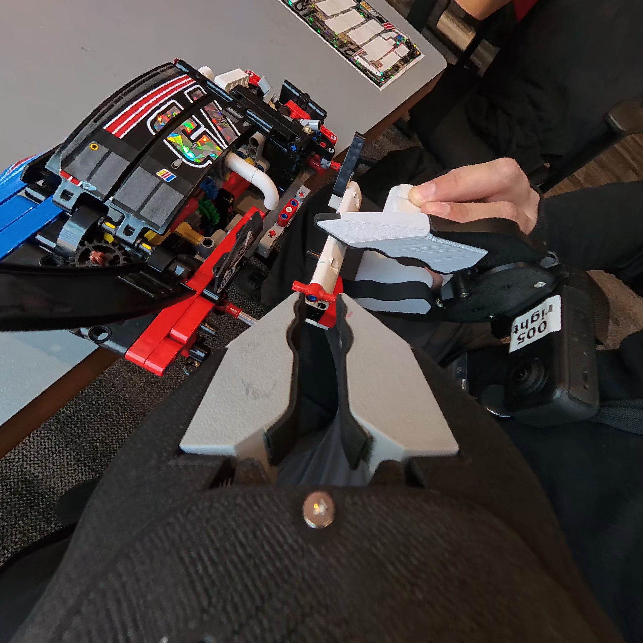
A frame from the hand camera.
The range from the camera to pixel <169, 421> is 2.7 inches.
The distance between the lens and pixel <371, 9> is 15.3 inches.
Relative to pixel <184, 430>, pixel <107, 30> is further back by 5.9 inches.
